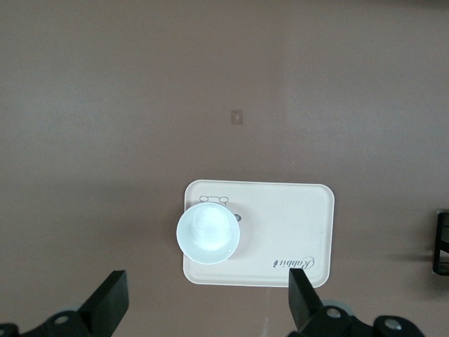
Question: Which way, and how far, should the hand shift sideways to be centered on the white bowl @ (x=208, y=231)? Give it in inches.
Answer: left 1.1 inches

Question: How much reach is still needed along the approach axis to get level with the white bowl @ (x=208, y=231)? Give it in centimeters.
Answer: 38.1 centimeters

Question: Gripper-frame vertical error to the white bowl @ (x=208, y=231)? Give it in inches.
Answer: down 3.6 inches

